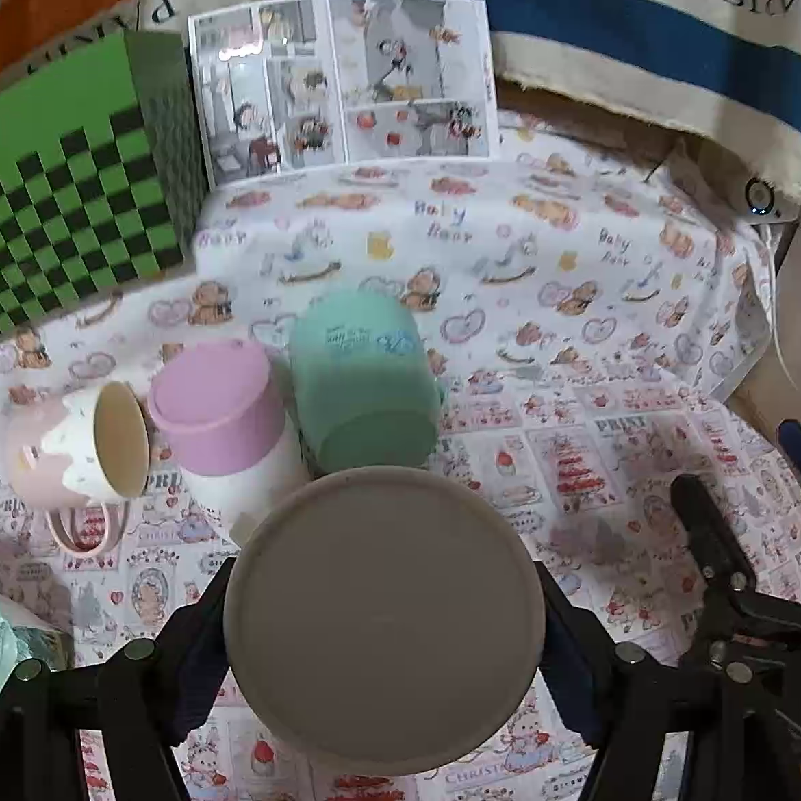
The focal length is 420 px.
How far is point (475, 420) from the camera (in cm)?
31.0
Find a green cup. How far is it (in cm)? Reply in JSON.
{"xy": [365, 381], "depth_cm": 22.0}
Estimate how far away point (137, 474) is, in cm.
26.6
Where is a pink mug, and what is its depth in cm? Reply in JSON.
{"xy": [74, 446], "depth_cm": 20.8}
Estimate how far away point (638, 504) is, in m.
0.263
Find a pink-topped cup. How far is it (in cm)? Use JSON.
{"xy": [225, 422], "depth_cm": 17.4}
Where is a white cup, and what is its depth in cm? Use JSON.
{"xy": [383, 617], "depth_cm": 8.9}
